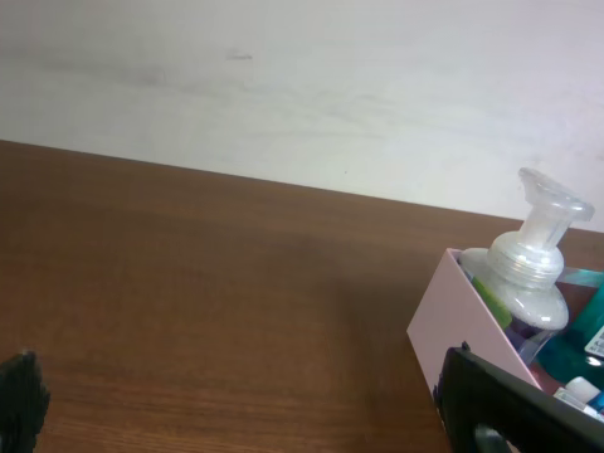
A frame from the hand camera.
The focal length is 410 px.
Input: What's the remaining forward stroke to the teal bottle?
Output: Ignoring sideways offset, the teal bottle is ahead of the fingertips along the tool axis by 6.9 inches.
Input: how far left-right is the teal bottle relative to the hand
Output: The side-to-side move that centers the gripper on the teal bottle is 11.0 inches to the right.
